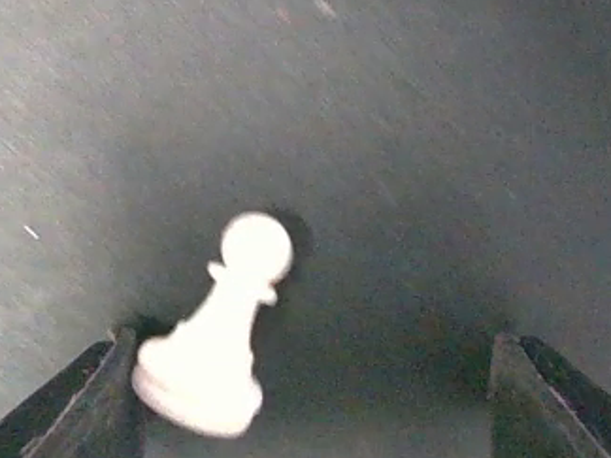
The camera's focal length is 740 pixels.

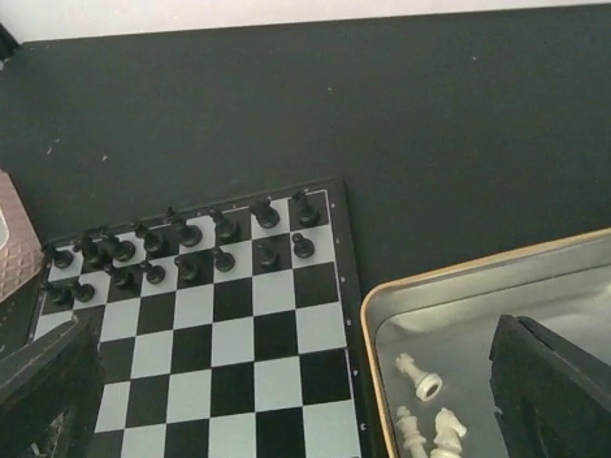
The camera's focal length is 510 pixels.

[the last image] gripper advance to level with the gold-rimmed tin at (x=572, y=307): 17.8 centimeters
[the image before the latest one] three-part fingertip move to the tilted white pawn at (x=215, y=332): 1.3 centimeters left, then 0.7 centimeters up, then 0.0 centimeters forward
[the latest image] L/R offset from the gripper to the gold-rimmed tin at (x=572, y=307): 17.6 centimeters right
